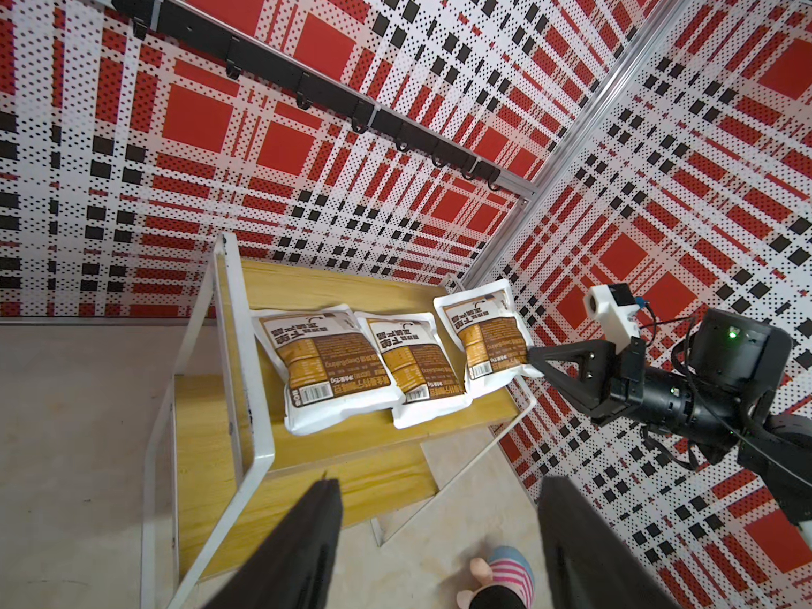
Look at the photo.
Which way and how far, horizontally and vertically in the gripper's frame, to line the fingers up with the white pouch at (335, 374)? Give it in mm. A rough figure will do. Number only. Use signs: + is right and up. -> [-77, -86]
